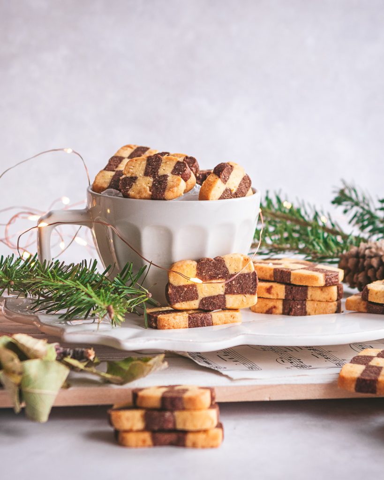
lens-to-checkerboard cookie seen at 163,419 distance (cm) = 47.1
depth difference (the white ceramic mug seen at 160,231 farther than the cookie stack on table seen at 169,417) (cm) = 8.8
estimated depth of the cookie in mug seen at 156,178 (cm) = 56.0
the rim of white mug seen at 167,202 camera range (cm) = 55.1
